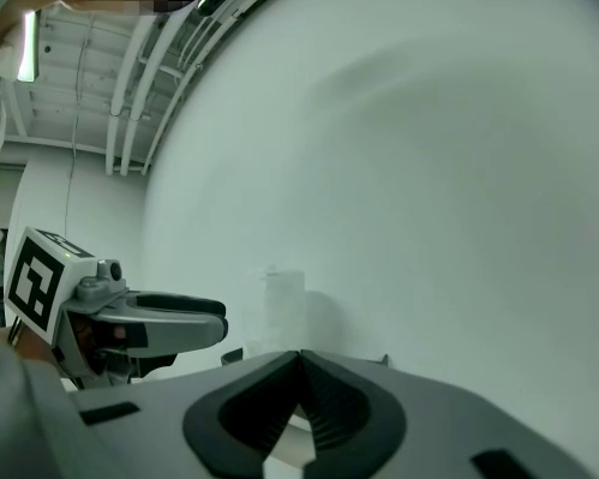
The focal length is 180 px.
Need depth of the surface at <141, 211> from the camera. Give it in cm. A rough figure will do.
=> The surface at <141, 211> sits about 167 cm away.
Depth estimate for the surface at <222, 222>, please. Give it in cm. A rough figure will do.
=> The camera is 37 cm from the surface at <222, 222>.
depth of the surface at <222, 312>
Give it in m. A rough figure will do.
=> The depth is 0.19 m.
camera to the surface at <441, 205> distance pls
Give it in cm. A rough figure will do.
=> Somewhere near 14 cm.
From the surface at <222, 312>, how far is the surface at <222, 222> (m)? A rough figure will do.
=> It comes to 0.22 m.
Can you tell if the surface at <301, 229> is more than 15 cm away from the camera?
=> Yes
